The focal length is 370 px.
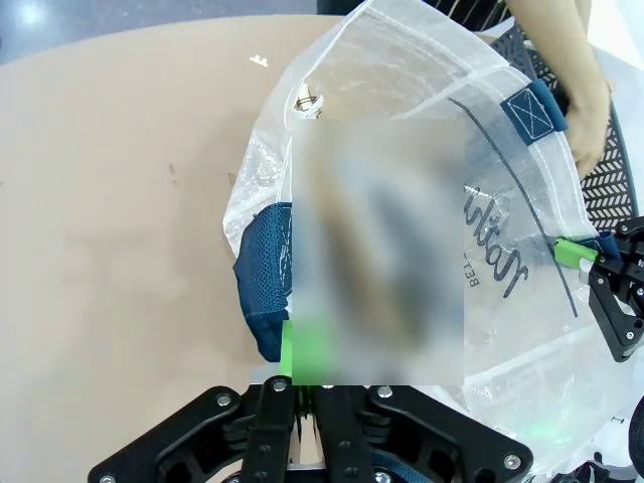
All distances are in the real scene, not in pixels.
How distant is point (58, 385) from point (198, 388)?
14.7 centimetres

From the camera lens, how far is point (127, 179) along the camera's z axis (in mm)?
310

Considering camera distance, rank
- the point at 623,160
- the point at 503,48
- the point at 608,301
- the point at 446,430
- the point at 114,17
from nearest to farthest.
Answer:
the point at 446,430
the point at 608,301
the point at 503,48
the point at 623,160
the point at 114,17

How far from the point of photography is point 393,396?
0.322ft

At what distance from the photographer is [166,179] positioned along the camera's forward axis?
0.323 meters

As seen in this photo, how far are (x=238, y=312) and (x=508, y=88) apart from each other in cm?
29.4

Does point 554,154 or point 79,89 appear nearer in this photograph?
point 554,154

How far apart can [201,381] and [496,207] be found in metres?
0.308

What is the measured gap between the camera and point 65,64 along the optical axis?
287mm

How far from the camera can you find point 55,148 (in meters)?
0.285

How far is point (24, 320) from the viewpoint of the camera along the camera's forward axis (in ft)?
0.874

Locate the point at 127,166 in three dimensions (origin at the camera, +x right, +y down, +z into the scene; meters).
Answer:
(-0.187, -0.077, 0.311)

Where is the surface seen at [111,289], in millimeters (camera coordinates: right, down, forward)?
(-196, 40, 300)

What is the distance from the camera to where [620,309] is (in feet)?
0.600

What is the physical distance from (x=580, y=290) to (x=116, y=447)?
0.457 meters

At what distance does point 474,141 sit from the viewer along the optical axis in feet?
0.820

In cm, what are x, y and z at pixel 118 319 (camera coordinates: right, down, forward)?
(-19.0, 6.8, 30.0)

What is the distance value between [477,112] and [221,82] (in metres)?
0.256

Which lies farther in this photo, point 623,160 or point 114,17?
point 114,17

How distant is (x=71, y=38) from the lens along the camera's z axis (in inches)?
40.26

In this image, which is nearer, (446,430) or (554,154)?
(446,430)

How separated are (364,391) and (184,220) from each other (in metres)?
0.275

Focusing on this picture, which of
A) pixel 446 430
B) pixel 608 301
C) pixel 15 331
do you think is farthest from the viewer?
pixel 15 331
